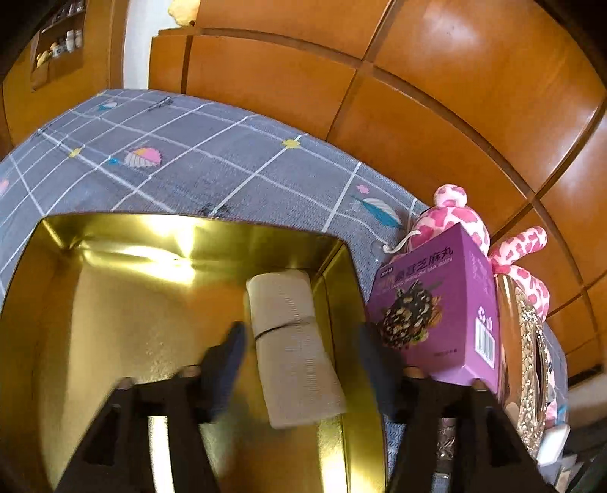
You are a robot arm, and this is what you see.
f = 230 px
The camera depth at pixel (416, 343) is 12.2cm.
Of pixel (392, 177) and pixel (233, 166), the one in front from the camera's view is pixel (233, 166).
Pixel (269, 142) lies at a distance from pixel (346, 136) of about 14.8cm.
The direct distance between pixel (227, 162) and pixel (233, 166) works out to 1.3cm.
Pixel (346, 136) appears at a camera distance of 36.9cm.
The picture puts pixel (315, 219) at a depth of 25.1cm.
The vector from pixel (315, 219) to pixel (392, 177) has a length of 23.6cm.
